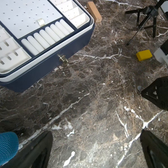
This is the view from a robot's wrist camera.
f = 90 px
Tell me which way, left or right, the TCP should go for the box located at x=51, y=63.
In this image, the box located at x=51, y=63 sits on the gripper's left.
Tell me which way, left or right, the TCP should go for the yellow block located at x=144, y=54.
In this image, the yellow block located at x=144, y=54 sits on the gripper's right.
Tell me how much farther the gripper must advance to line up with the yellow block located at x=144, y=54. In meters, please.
To be level with the yellow block located at x=144, y=54, the gripper must still advance 0.29 m.
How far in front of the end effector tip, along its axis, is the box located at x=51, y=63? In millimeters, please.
For the fingertips to be even with the box located at x=51, y=63, the arm must advance 144 mm.
